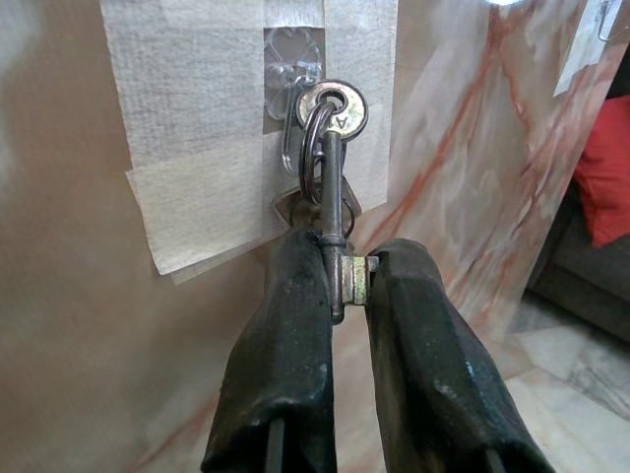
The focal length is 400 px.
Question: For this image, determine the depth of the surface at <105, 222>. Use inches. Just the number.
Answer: 3.7

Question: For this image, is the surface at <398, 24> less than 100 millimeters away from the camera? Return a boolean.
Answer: false

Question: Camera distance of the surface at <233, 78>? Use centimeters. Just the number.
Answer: 10.0

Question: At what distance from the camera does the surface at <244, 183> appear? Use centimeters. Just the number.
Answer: 11.5

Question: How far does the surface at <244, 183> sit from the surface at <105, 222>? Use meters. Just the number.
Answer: 0.038

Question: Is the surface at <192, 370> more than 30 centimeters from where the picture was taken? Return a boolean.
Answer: false

